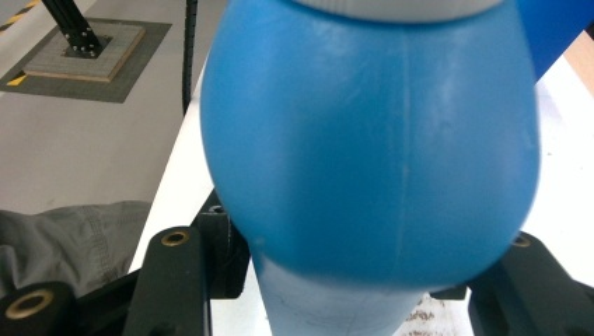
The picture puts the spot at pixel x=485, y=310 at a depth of 69mm.
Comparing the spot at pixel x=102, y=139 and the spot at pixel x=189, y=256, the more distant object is the spot at pixel x=102, y=139.
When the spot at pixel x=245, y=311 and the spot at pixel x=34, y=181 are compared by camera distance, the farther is the spot at pixel x=34, y=181.
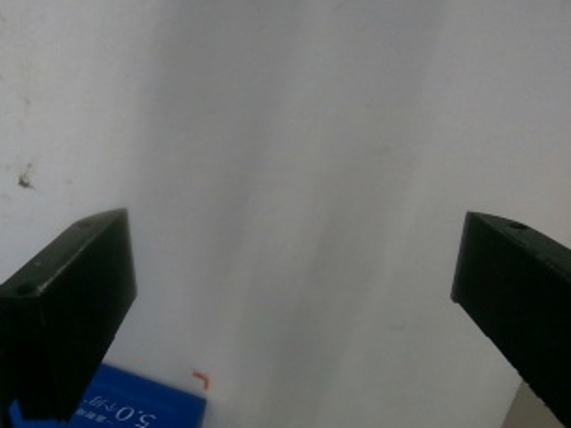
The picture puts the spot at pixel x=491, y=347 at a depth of 193mm.
